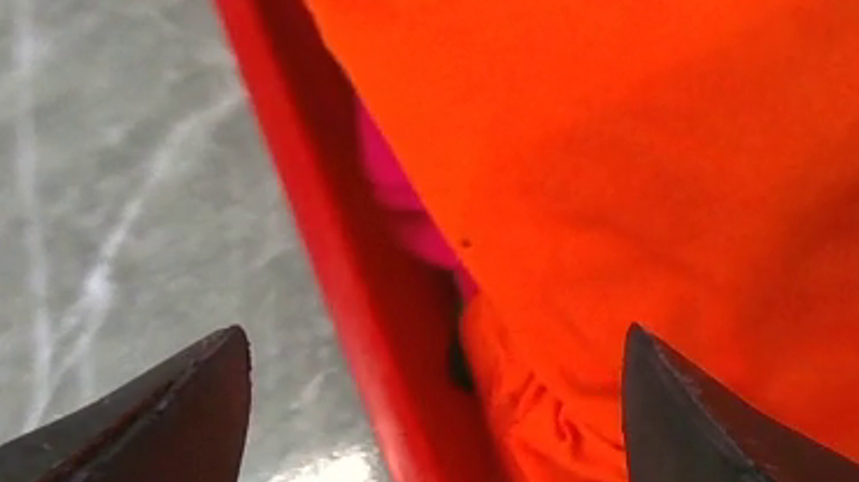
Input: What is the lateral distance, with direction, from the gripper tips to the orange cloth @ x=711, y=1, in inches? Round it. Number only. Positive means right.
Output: +3
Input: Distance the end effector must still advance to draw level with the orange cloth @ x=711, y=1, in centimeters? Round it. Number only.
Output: 13
